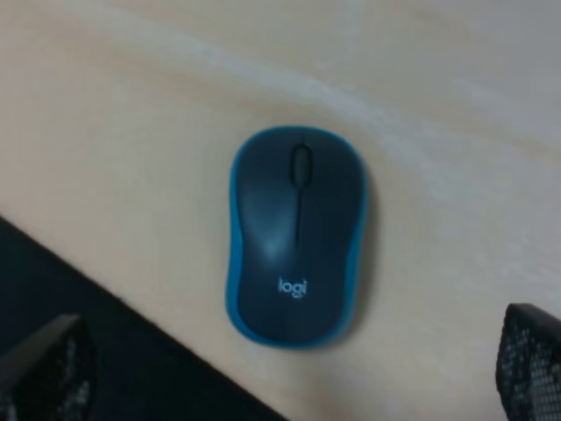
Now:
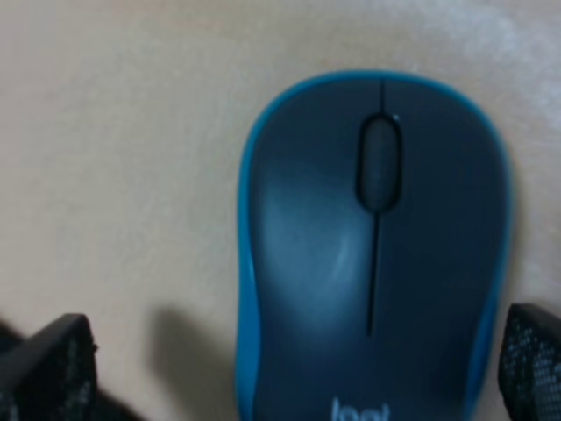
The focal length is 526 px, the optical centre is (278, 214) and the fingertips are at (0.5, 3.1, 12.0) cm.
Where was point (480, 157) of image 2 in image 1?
[347, 164]
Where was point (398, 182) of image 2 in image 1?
[308, 175]
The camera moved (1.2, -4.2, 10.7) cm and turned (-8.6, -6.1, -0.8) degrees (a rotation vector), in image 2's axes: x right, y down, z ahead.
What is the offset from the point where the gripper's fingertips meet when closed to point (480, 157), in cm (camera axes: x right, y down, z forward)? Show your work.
Match in image 1: (347, 164)
Lens distortion: small
With the camera's turn undone = (347, 164) rotated by (8.6, 6.1, 0.8) degrees = (409, 82)
Parallax in y = 82 - 157 = -75 px
Pixels from centre = 82 - 214 = -132 px
Depth = (focal length * move down - pixels from centre * move ahead) / parallax = (526 * (-4.2) - (-132) * 10.7) / (-75) = (-2209.2 - (-1412.4)) / (-75) = -796.8 / (-75) = 10.6 cm
Right of the camera = (x - centre x) * depth / focal length = (480 - 278) * 10.6 / 526 = 4.1 cm
Down from the camera = (y - centre y) * depth / focal length = (157 - 214) * 10.6 / 526 = -1.1 cm
From the fingertips = (right, down, depth) - fingertips = (4.1, -1.1, 10.6) - (0.5, 3.1, 12.0) = (3.6, -4.2, -1.4) cm
If I closed now, would that point be between the fingertips? no
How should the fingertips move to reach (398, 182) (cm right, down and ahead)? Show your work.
Match in image 1: (308, 175)
Lens distortion: small
With the camera's turn undone = (308, 175) rotated by (8.6, 6.1, 0.8) degrees = (367, 94)
Parallax in y = 94 - 182 = -88 px
Pixels from centre = 94 - 214 = -120 px
Depth = (focal length * move down - pixels from centre * move ahead) / parallax = (526 * (-4.2) - (-120) * 10.7) / (-88) = (-2209.2 - (-1284)) / (-88) = -925.2 / (-88) = 10.5 cm
Right of the camera = (x - centre x) * depth / focal length = (398 - 278) * 10.5 / 526 = 2.4 cm
Down from the camera = (y - centre y) * depth / focal length = (182 - 214) * 10.5 / 526 = -0.6 cm
From the fingertips = (right, down, depth) - fingertips = (2.4, -0.6, 10.5) - (0.5, 3.1, 12.0) = (1.9, -3.7, -1.5) cm
If I closed now, would that point be between the fingertips? no
